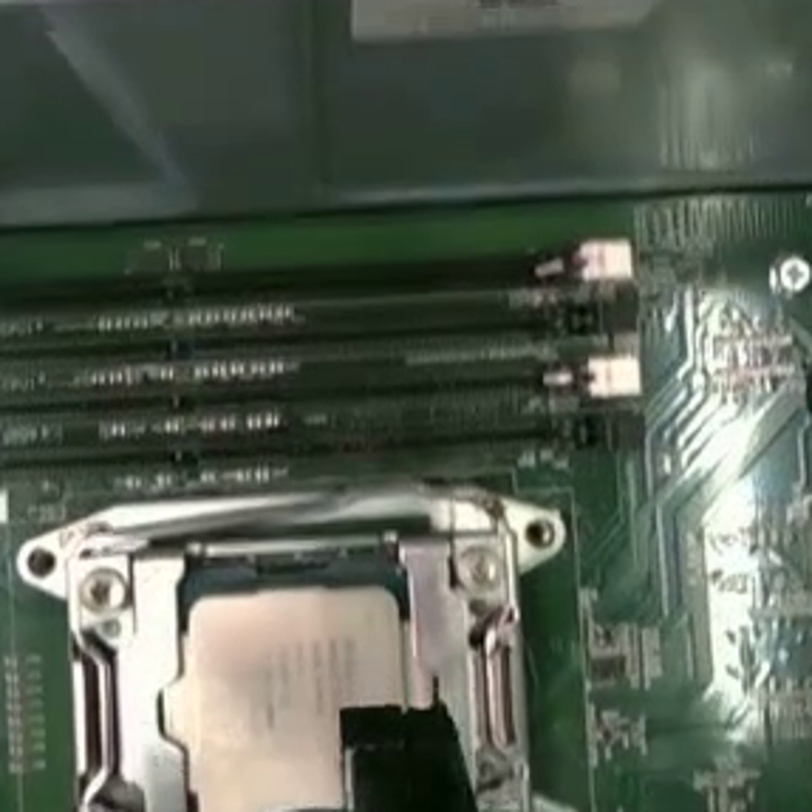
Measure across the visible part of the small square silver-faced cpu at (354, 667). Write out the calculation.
Physical size ~ 8.2 cm
Opposite edges: (75, 685), (521, 657)
Apparent size = sqrt((521 - 75)**2 + (685 - 657)**2) = 447 px
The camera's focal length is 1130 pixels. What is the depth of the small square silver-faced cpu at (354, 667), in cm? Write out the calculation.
Depth = focal length * physical size / apparent size = 1130 * 8.2 / 447 = 20.7 cm
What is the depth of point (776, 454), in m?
0.215
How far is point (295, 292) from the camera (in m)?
0.214
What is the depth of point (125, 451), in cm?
21.2
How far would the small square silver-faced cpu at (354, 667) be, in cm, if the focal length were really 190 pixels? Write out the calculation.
Depth = focal length * physical size / apparent size = 190 * 8.2 / 447 = 3.5 cm
